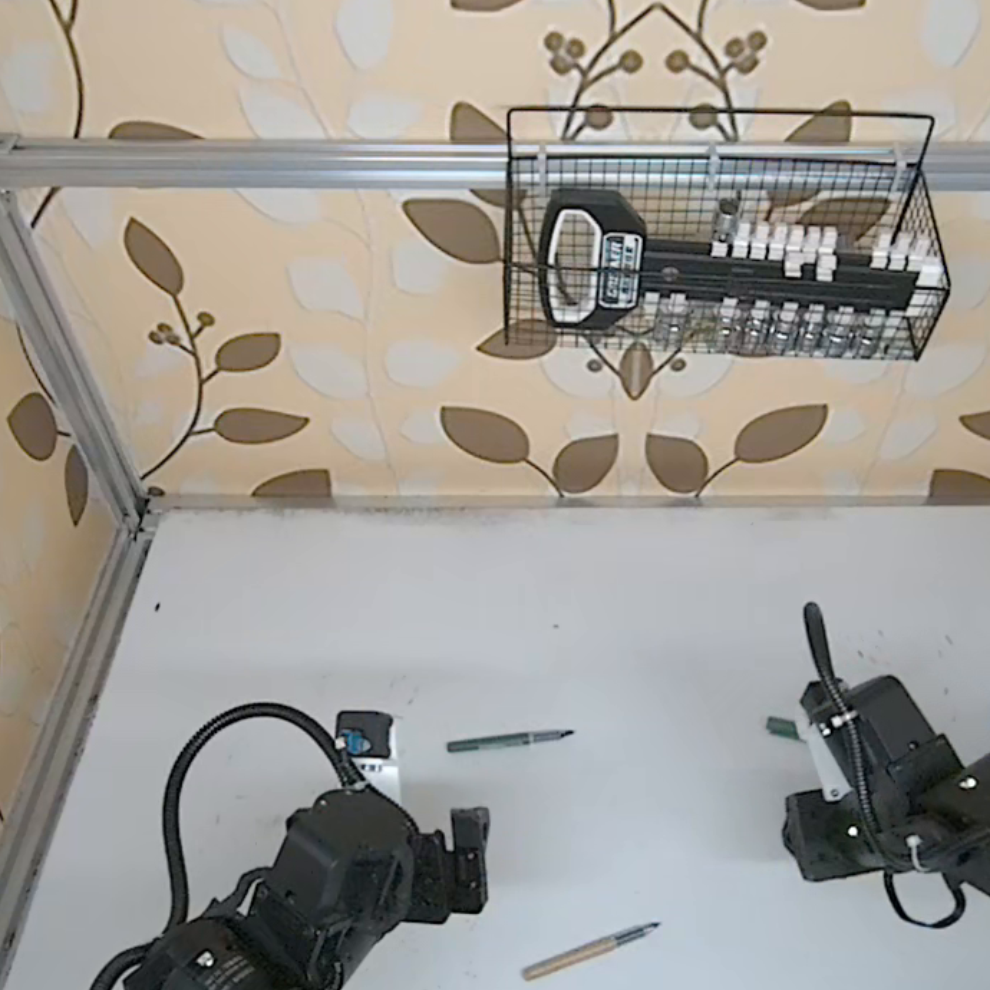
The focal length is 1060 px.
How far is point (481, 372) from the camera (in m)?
1.118
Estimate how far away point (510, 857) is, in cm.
101.2
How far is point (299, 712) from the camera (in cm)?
69.2
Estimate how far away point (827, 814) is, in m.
0.787
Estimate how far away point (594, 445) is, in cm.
120.4
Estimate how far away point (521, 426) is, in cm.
118.7
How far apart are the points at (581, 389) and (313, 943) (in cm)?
71.8
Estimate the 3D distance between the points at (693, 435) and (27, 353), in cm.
70.1
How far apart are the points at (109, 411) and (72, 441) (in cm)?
5.2
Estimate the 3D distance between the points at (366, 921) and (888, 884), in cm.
37.8
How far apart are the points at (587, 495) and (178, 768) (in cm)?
68.2
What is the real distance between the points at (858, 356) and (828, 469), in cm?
32.6
